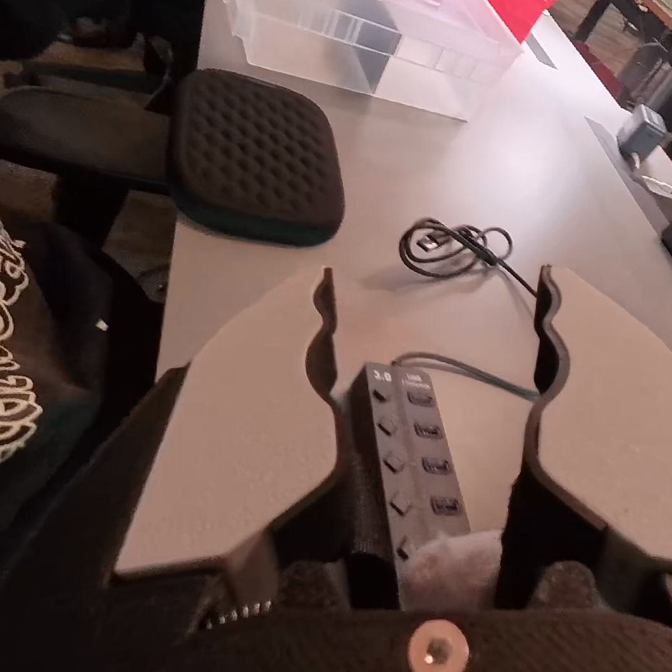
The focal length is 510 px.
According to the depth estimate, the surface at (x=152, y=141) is 47.0 cm from the camera.
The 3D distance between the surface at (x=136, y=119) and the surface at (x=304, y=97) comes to 14.5 cm.
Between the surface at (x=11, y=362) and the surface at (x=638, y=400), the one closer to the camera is the surface at (x=638, y=400).
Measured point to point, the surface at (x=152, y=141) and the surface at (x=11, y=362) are 25.2 cm apart.
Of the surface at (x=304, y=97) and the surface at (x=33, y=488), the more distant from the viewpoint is the surface at (x=304, y=97).
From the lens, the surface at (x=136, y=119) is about 47.9 cm away.
